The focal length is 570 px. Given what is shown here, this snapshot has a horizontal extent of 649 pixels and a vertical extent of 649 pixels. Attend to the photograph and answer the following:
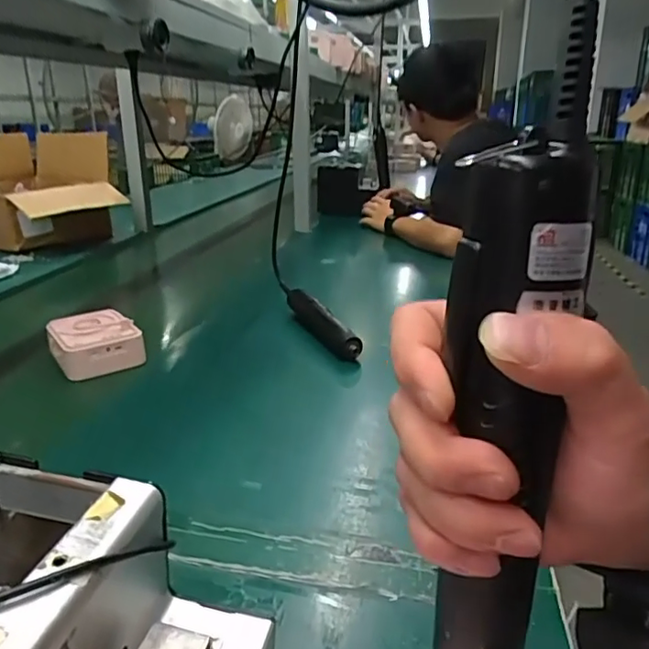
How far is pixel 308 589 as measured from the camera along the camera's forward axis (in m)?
0.391

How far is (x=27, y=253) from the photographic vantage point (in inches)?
48.89

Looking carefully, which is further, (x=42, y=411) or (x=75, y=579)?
(x=42, y=411)

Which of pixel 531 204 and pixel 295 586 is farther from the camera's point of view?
pixel 531 204

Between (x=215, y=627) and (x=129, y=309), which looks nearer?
(x=215, y=627)

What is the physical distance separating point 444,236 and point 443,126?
0.994 ft

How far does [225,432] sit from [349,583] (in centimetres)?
41.0

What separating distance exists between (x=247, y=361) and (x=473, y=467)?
0.581 meters

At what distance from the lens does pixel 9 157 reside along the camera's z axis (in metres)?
1.566

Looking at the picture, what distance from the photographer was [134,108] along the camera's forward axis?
136.6cm

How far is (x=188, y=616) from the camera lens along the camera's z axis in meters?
0.274

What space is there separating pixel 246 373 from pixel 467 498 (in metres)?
0.582

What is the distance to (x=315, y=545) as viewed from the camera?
0.431 m

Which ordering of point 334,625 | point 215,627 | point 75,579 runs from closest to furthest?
1. point 75,579
2. point 215,627
3. point 334,625

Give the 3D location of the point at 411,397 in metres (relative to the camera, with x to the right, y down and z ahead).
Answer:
(0.029, 0.024, 0.192)

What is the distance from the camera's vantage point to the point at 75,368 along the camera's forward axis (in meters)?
0.701

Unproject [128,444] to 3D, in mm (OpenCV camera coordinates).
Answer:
(-268, 164, 783)

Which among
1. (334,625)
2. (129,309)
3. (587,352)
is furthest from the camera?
(129,309)

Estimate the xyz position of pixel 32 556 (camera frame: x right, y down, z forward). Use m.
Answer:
(-0.146, 0.116, 0.285)

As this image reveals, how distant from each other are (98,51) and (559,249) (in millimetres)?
1145

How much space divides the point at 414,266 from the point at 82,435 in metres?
0.784

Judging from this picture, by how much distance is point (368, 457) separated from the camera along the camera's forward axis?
0.539 m

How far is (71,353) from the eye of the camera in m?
0.692
